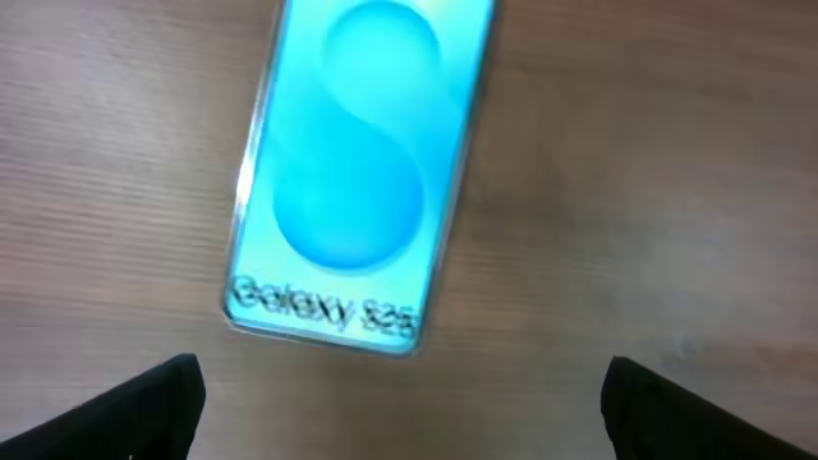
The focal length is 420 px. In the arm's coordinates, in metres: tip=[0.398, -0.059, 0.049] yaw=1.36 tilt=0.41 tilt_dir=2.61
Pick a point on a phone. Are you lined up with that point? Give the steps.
Phone: at (358, 179)
Going straight down, the gripper lands at: (386, 316)
Gap right in the image ≈ -0.010 m
Gap up in the image ≈ 0.049 m
Image right, in the arm's axes = (cos(yaw), sin(yaw)) = (cos(1.36), sin(1.36)) = (0.209, 0.978)
Image up, in the arm's axes = (-sin(yaw), cos(yaw)) = (-0.978, 0.209)
Move = gap right · image right + gap up · image up = -0.010 · (0.209, 0.978) + 0.049 · (-0.978, 0.209) = (-0.050, 0.000) m
Goal = tip + move = (0.398, -0.059) + (-0.050, 0.000) = (0.348, -0.059) m
Length of the move = √((-0.050)² + 0.000²) = 0.050 m
Lined up (within 0.02 m)? 0.050 ≥ 0.02, so no
